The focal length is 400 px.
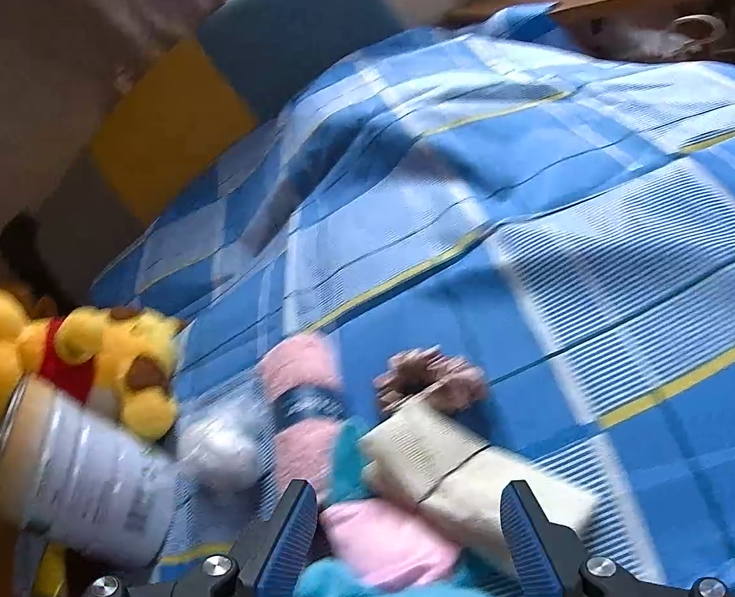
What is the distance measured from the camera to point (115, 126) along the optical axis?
0.78 meters

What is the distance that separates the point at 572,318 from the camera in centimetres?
20.4

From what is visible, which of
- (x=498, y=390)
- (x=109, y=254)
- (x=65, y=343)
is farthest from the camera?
(x=109, y=254)

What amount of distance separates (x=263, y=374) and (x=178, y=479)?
14.6 cm

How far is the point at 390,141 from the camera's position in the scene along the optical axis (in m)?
0.40

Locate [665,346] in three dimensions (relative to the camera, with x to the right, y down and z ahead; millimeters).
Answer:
(151, 17, 163)

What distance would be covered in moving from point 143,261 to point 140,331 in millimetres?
385

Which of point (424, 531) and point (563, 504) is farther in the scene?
point (424, 531)

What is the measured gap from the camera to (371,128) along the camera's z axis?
42.8 centimetres

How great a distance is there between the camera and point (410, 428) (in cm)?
17.6

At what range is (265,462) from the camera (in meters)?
0.26

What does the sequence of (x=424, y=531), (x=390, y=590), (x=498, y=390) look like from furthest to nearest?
(x=498, y=390) → (x=424, y=531) → (x=390, y=590)

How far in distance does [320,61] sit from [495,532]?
88.4cm

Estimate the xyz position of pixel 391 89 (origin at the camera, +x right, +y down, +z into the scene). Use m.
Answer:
(0.024, -0.269, 0.461)

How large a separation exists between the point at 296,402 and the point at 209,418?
0.284 feet

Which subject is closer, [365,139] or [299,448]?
[299,448]

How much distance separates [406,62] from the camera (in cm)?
53.3

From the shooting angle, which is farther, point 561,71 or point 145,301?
point 145,301

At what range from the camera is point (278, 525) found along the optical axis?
87 mm

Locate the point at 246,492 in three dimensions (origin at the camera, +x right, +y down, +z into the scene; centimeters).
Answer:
(-8.9, 13.3, 25.1)

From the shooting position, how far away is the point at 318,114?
0.52 m

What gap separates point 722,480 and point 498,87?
0.42 meters

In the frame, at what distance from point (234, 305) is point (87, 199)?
783mm
